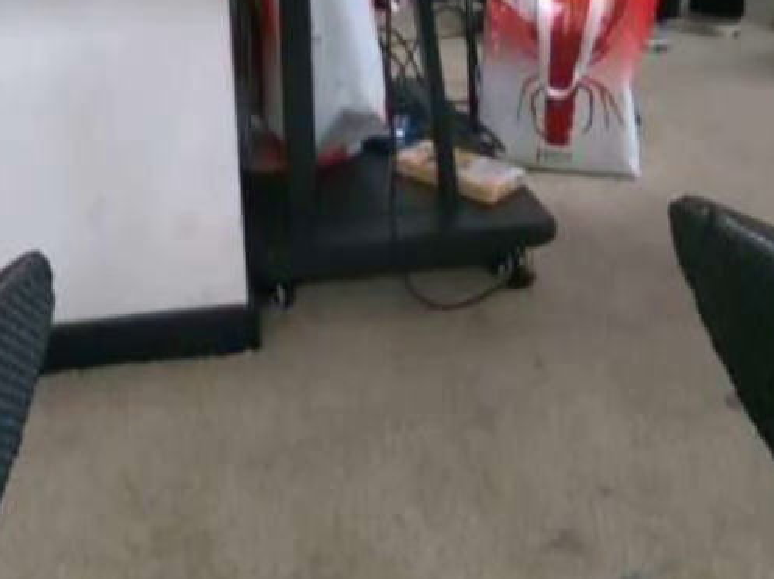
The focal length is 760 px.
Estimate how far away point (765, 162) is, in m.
1.408
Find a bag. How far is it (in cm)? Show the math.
Position in the image: (570, 8)
Edges: (484, 46), (638, 60)
Apparent size = sqrt((638 - 484)^2 + (60 - 46)^2) = 155 px
Physical size: about 26.0 cm
Distance = focal length * physical size / apparent size = 760 * 26.0 / 155 = 127.5 cm
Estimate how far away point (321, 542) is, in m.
0.696
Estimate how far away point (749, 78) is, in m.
1.865
